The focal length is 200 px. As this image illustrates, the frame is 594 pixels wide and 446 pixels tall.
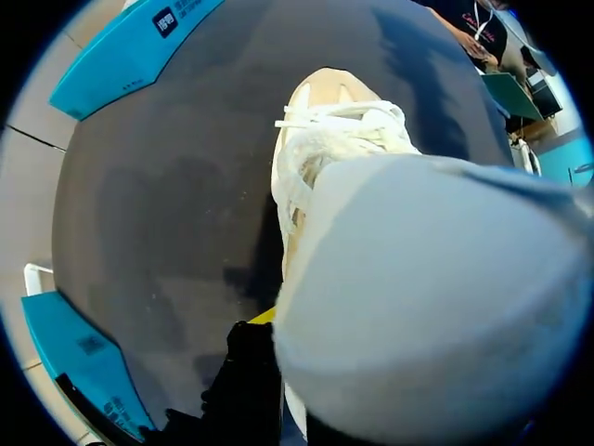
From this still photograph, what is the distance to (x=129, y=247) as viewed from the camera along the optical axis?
168 millimetres

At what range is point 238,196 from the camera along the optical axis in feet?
0.559

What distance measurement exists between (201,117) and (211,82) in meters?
0.059

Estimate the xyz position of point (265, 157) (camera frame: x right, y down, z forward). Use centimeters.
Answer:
(-2.7, -6.4, 17.2)

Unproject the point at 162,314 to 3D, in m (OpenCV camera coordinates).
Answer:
(-0.145, 0.096, 0.164)

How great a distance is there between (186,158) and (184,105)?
80 millimetres

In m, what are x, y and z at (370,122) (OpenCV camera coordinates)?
(0.038, -0.053, 0.083)

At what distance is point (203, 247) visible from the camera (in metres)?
0.168

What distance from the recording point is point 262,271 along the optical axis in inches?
6.57

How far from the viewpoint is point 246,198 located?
17.0cm

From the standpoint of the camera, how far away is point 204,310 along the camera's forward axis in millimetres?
165

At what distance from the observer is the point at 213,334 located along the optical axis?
163 mm

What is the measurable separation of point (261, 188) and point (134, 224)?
0.158m

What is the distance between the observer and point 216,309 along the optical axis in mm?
165

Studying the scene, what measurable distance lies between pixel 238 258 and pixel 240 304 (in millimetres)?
42

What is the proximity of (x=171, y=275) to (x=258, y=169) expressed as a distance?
0.137 m

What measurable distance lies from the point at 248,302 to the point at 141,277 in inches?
5.19

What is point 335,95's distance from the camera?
104mm
